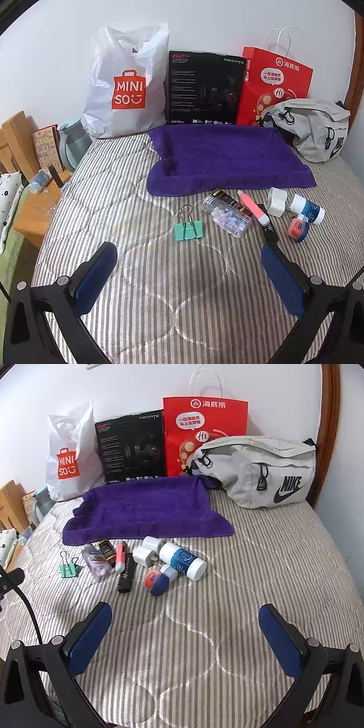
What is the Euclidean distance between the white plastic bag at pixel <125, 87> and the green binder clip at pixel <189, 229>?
35.1 centimeters

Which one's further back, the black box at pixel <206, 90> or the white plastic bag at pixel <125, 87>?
the black box

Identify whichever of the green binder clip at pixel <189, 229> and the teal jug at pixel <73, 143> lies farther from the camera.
the teal jug

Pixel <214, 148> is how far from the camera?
41.5 centimeters

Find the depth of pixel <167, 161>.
32.8 centimeters

